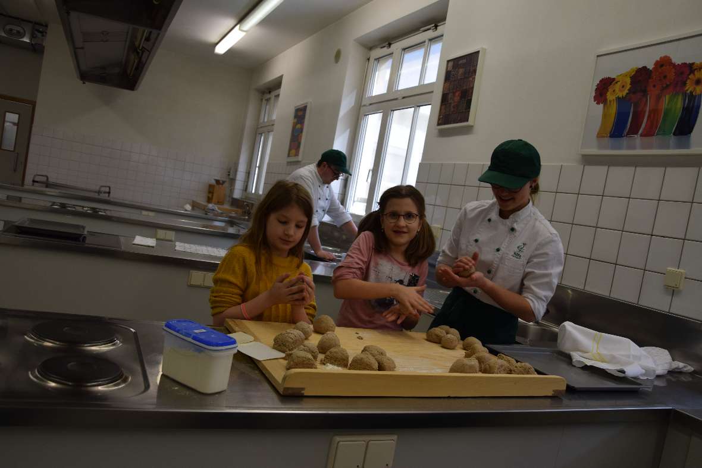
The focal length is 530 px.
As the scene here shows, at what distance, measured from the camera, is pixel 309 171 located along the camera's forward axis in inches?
130

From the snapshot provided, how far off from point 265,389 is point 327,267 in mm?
1898

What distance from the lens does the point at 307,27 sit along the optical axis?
516 cm

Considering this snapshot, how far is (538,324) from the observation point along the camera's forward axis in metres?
2.15

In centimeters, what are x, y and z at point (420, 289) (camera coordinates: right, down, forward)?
(20, 16, 148)

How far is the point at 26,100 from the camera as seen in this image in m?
7.02

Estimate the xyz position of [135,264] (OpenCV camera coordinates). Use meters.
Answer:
(-0.94, 0.13, 2.30)

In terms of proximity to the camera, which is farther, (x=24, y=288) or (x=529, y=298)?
(x=24, y=288)

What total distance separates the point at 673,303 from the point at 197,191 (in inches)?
255

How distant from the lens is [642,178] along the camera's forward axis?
190 centimetres

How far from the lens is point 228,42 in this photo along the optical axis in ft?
18.5

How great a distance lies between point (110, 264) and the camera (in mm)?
2268

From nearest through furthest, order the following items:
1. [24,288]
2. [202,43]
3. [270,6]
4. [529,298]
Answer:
1. [529,298]
2. [24,288]
3. [270,6]
4. [202,43]

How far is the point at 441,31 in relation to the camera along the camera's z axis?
11.7 ft

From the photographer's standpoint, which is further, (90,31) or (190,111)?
(190,111)

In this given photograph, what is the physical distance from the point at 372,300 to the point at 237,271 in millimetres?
449

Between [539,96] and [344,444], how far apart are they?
6.62 feet

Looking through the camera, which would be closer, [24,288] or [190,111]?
[24,288]

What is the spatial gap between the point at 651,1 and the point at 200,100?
6174 mm

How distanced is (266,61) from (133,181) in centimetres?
237

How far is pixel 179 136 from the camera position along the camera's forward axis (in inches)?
279

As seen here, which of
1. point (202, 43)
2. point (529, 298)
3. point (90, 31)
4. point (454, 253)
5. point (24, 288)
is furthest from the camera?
point (202, 43)

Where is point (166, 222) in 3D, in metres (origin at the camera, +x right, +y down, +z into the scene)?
(-1.25, -0.08, 3.56)
